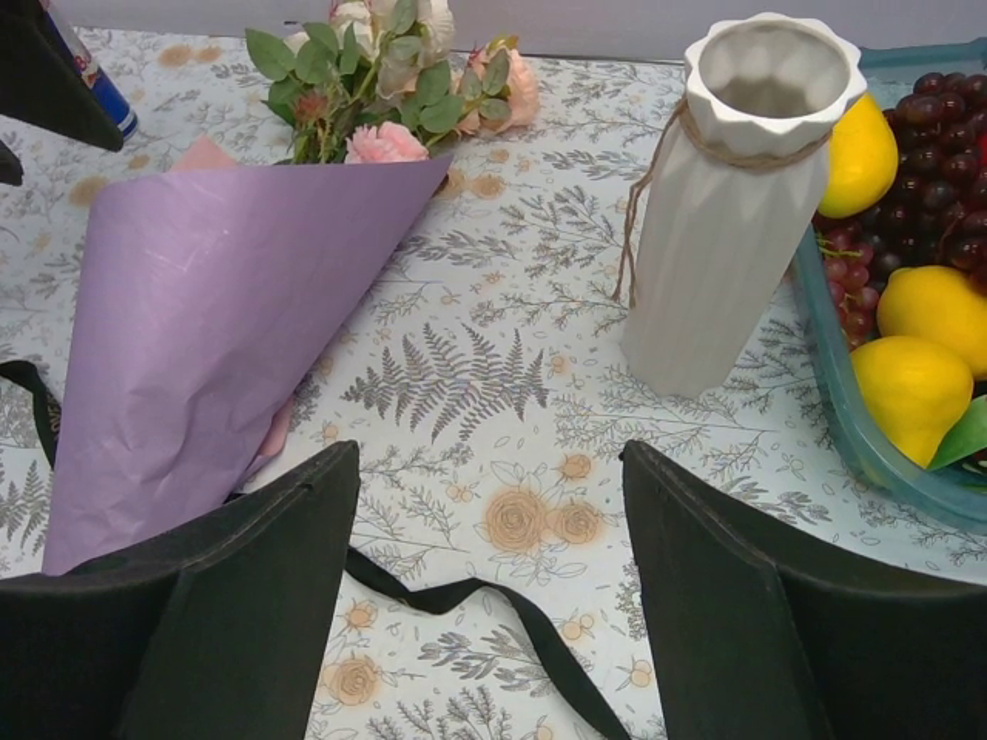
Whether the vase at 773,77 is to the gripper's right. Yes.
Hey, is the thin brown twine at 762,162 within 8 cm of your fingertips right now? No.
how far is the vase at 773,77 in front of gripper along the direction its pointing Looks like 19.5 cm.
